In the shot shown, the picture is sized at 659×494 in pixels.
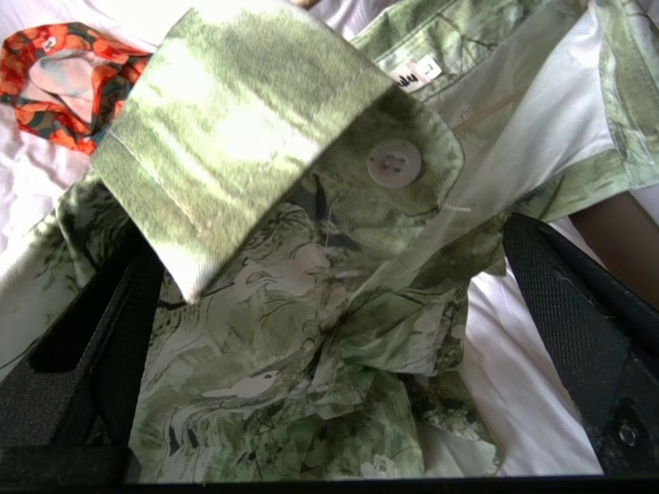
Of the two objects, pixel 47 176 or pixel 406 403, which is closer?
pixel 406 403

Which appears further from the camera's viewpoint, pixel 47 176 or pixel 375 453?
pixel 47 176

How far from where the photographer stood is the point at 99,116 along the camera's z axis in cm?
72.5

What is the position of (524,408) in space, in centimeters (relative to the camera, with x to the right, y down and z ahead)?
(25.2, 21.1, 58.9)

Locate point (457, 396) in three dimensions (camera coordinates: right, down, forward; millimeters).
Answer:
(163, 193, 579)

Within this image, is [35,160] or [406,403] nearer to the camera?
[406,403]

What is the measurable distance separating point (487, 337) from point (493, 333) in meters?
0.014

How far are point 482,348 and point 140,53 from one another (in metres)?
0.762

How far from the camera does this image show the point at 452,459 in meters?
0.537

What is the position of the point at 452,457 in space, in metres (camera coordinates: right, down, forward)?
(0.147, 0.254, 0.538)

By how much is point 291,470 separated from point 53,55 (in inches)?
32.05

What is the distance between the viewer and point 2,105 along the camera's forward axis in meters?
0.784

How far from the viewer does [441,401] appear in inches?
22.41

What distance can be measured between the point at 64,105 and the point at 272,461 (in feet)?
2.330

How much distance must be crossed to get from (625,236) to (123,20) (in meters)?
1.344

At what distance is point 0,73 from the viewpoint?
0.782 m

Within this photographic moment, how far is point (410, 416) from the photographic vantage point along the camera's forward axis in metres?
0.525

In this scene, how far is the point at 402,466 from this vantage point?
0.517m

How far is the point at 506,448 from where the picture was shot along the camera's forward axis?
557 millimetres

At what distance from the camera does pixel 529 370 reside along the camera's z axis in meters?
0.621

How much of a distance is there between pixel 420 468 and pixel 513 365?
8.10 inches
